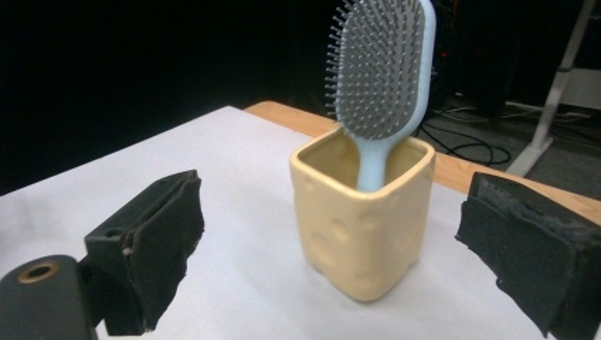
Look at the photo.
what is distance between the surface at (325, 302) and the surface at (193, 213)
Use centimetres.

19.3 cm

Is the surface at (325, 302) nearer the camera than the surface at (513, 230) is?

no

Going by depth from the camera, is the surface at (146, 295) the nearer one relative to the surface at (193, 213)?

yes

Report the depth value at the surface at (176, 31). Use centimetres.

107.0 cm

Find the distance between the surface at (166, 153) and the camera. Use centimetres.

48.7 cm

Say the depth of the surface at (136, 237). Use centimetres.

6.4 cm

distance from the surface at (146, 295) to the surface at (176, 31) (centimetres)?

119.4 cm

